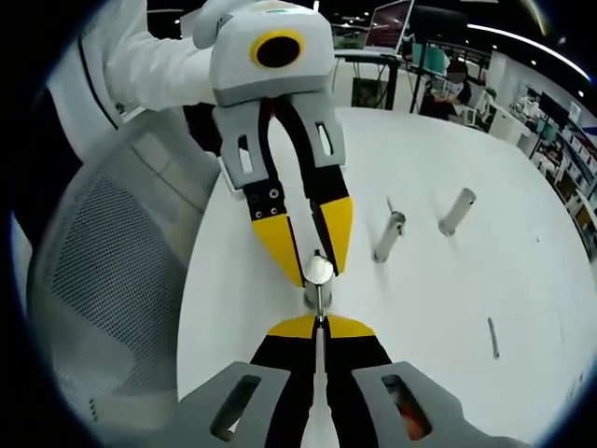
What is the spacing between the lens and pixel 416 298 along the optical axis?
0.166 m

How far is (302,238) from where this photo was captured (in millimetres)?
213

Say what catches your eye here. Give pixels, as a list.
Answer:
- mesh office chair [104,272]

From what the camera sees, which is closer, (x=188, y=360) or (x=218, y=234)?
(x=188, y=360)

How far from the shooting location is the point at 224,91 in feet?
0.288

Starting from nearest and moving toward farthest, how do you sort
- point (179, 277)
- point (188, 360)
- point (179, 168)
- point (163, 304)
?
point (188, 360), point (163, 304), point (179, 277), point (179, 168)

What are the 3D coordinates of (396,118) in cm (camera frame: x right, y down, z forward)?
(23.1, -29.6, 43.6)

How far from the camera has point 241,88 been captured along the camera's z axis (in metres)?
0.091

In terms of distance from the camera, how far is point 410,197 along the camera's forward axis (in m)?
0.249

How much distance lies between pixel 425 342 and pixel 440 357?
0.081ft

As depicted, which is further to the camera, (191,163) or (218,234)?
(191,163)

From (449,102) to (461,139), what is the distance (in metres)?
1.877

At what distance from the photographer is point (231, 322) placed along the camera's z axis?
158 millimetres

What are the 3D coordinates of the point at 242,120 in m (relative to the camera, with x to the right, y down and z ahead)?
(-0.042, -0.068, 0.108)

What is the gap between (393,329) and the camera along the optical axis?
5.88 inches

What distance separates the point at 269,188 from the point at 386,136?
13.77 inches

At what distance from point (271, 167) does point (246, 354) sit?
150 millimetres

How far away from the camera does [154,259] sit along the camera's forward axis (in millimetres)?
182
